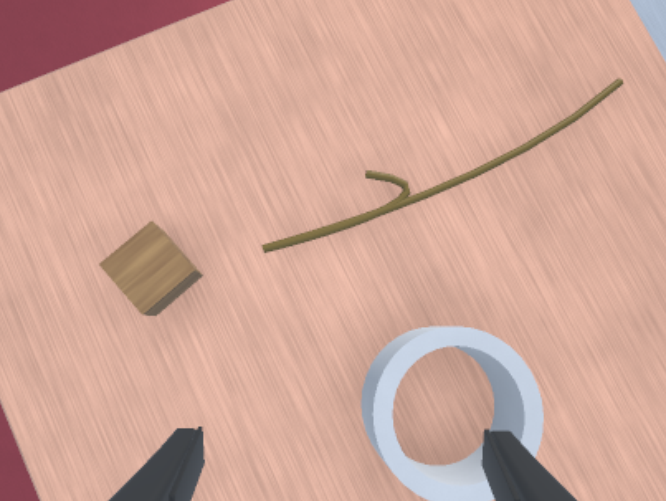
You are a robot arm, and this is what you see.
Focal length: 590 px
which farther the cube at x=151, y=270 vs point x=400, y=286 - point x=400, y=286
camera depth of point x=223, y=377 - 38 cm
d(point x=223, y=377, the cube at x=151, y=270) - 8 cm
